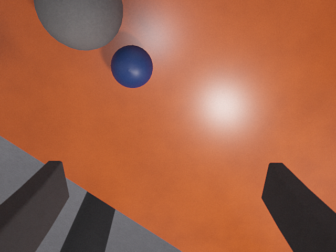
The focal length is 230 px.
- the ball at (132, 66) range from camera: 196mm
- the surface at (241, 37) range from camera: 226mm
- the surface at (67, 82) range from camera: 238mm
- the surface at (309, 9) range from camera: 218mm
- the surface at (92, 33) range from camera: 168mm
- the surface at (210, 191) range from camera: 301mm
